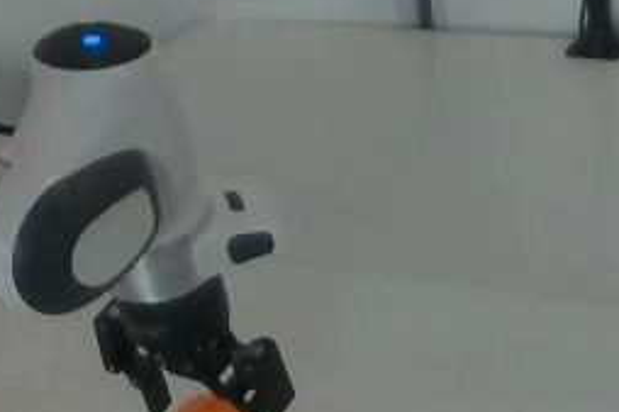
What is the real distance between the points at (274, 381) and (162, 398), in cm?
13.0
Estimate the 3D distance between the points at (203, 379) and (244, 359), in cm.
4.6
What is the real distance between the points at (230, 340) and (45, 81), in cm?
25.1
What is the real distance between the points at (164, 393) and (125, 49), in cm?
34.0
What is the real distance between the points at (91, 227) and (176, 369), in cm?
23.6
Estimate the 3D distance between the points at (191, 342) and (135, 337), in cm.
4.0
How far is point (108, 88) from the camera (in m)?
0.860
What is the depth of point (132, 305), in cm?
99.2
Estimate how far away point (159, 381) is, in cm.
112.5
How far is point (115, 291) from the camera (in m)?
0.977
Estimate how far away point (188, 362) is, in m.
1.043
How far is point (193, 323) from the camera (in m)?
1.004
